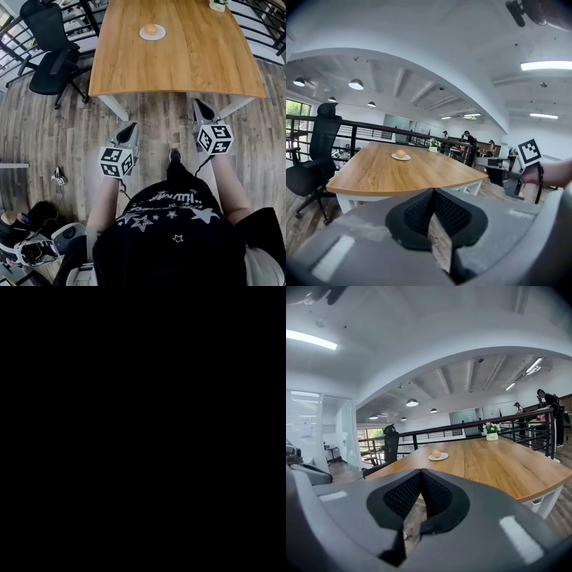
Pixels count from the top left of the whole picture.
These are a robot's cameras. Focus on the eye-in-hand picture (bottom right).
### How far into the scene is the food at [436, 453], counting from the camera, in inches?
24.2 in

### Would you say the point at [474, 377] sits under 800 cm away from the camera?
yes

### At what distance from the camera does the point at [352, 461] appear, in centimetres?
206.9 cm

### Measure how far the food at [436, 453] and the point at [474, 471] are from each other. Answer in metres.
0.299 m

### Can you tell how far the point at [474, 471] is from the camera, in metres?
0.365 m

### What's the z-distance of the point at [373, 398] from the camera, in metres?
2.096 m

